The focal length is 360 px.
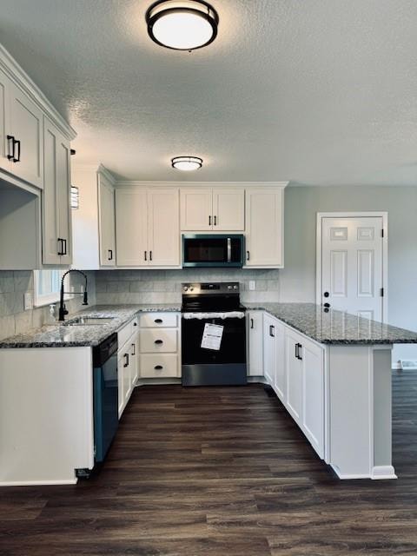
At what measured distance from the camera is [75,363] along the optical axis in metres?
2.23

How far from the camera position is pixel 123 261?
169 inches

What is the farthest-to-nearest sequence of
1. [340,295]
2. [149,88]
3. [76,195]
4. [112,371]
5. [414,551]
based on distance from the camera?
[340,295]
[76,195]
[112,371]
[149,88]
[414,551]

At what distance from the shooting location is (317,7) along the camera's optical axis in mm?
1428

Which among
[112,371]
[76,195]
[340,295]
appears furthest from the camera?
[340,295]

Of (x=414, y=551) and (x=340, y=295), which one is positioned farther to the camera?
(x=340, y=295)

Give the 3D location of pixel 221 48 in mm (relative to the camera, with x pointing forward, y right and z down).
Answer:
(1688, 63, -1068)

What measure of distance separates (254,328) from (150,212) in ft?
6.00

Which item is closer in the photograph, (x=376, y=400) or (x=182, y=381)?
(x=376, y=400)

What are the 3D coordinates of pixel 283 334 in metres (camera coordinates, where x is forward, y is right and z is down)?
(3.28, 0.68, 0.51)

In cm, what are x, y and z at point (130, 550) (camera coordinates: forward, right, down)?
(167, -36, 125)

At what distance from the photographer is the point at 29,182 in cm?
204

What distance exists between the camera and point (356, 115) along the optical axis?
2.43 m

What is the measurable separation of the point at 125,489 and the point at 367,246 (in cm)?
390

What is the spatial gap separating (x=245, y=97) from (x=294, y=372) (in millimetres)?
2016

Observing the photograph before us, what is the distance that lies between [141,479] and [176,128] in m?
2.38

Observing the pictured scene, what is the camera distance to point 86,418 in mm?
2234

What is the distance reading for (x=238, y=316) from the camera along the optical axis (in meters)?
4.00

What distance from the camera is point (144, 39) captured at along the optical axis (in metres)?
1.62

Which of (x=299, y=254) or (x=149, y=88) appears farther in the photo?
(x=299, y=254)

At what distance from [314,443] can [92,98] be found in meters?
2.62

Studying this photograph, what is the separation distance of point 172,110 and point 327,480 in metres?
2.52

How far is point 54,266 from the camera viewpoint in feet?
7.99
